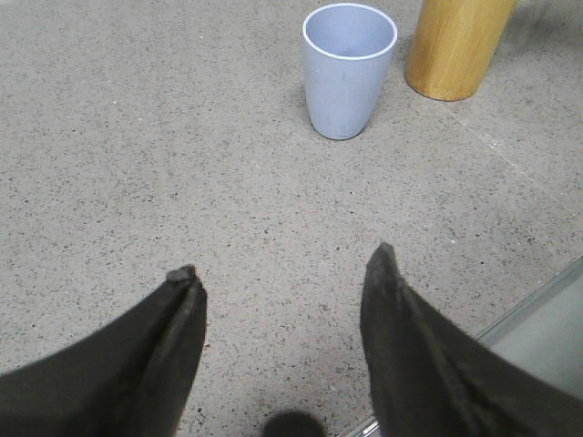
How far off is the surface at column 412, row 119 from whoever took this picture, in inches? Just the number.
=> 18.0
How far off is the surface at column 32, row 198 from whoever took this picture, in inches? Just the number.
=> 15.7
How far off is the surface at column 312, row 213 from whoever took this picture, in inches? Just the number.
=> 15.3
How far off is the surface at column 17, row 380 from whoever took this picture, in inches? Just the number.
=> 2.6
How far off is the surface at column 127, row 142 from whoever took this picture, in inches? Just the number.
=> 17.3
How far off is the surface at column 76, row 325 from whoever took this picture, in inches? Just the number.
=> 13.0
